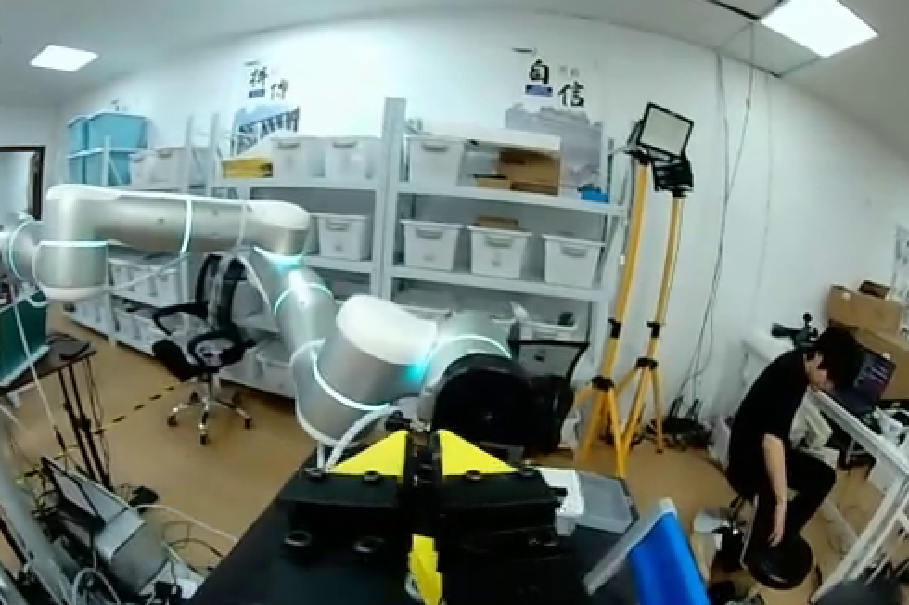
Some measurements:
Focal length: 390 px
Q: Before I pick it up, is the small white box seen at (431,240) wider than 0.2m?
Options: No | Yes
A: Yes
